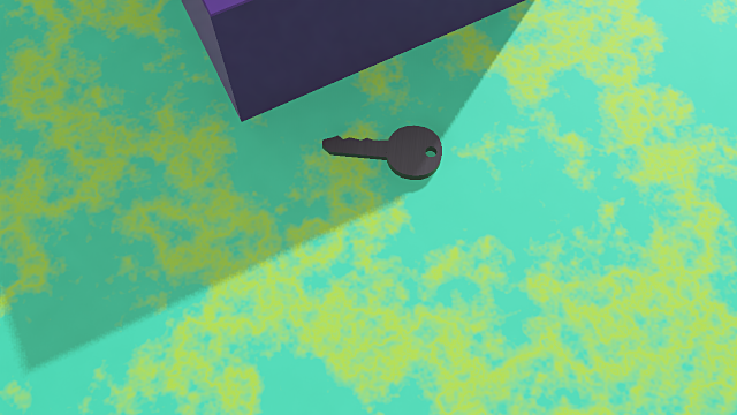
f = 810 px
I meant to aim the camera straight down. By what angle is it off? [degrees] 22
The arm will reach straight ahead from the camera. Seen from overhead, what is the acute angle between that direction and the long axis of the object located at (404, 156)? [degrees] 76
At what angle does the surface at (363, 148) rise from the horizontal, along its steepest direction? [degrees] 1
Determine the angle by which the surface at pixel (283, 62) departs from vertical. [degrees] 0
